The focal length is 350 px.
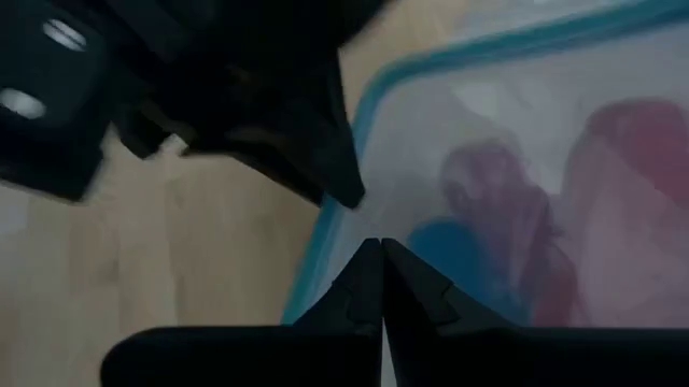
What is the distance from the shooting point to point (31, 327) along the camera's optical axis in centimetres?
25.3

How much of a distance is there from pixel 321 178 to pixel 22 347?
0.26 m

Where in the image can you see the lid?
[432, 184]

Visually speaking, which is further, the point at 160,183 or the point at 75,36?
the point at 160,183

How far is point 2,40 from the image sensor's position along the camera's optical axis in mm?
80

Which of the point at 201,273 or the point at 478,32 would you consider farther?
the point at 478,32

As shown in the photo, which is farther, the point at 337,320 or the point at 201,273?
the point at 201,273

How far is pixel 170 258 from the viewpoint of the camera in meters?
0.25

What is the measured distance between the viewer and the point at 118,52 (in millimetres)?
98

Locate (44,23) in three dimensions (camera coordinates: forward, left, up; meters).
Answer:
(0.085, 0.075, 0.042)

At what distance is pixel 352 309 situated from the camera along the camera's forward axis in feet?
0.21

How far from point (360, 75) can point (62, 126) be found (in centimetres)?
22.5

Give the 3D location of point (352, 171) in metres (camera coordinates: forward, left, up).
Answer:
(0.171, -0.002, 0.012)

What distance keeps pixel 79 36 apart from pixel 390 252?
99 millimetres

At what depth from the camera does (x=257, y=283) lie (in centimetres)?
23.4

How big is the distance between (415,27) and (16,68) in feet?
0.89

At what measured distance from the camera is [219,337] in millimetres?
34

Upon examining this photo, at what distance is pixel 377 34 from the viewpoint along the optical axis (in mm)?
294
